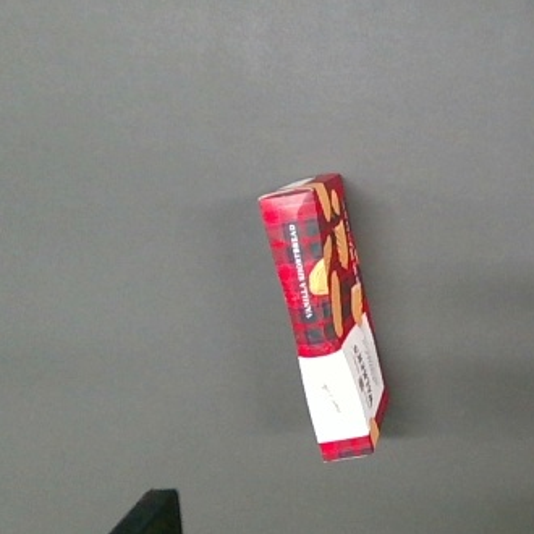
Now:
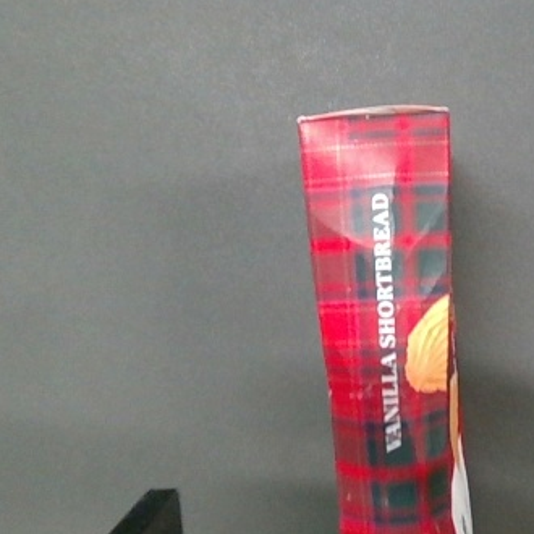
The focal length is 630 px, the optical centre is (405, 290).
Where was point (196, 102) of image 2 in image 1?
[220, 166]
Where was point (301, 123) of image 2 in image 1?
[261, 201]
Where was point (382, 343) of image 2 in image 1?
[302, 279]
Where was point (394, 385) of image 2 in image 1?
[308, 294]
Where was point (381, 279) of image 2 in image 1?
[298, 256]
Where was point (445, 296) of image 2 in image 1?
[324, 259]
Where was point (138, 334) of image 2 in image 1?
[209, 279]
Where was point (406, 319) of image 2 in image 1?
[310, 269]
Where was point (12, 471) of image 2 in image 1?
[159, 349]
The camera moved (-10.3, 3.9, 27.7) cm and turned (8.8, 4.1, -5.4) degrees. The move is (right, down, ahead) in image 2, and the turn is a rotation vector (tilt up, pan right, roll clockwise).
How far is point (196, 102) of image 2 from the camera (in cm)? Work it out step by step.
Match in image 1: (220, 166)
Lens distortion: small
Corrected for the turn = (220, 166) rotated by (-8.8, -4.1, 5.4) degrees = (182, 244)
Disparity in y = 244 − 102 = 142 px
Pixels from centre = 244 − 290 = -46 px
Depth = (focal length × move down − pixels from centre × move ahead) ÷ disparity = (630 × 3.9 − (-46) × 27.7) ÷ 142 = (2457 − (-1274.2)) ÷ 142 = 3731.2 ÷ 142 = 26.3 cm
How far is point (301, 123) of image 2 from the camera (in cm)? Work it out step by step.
Match in image 1: (261, 201)
Lens distortion: small
Corrected for the turn = (261, 201) rotated by (-8.8, -4.1, 5.4) degrees = (219, 282)
Disparity in y = 282 − 123 = 159 px
Pixels from centre = 282 − 290 = -8 px
Depth = (focal length × move down − pixels from centre × move ahead) ÷ disparity = (630 × 3.9 − (-8) × 27.7) ÷ 159 = (2457 − (-221.6)) ÷ 159 = 2678.6 ÷ 159 = 16.8 cm
